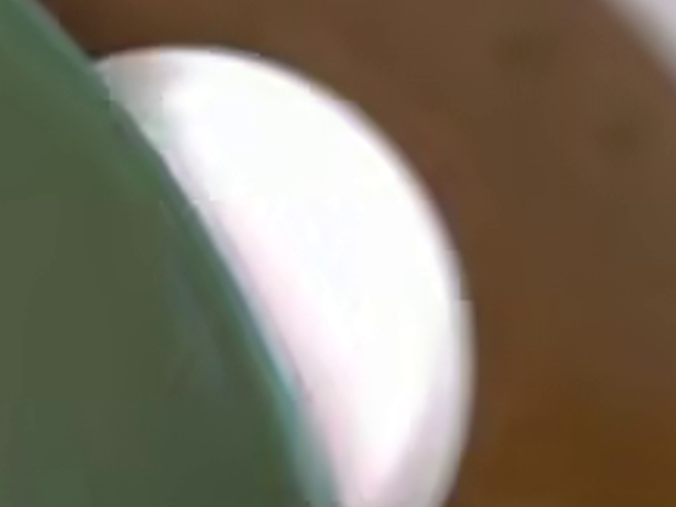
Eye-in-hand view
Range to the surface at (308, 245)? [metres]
0.349 m.

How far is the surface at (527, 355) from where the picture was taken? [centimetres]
47.4 cm.

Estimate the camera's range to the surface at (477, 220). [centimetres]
47.1 cm.

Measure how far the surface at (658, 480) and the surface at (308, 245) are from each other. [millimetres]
276 mm.

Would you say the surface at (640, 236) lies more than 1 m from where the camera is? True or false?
False.

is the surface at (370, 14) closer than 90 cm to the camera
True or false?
True.

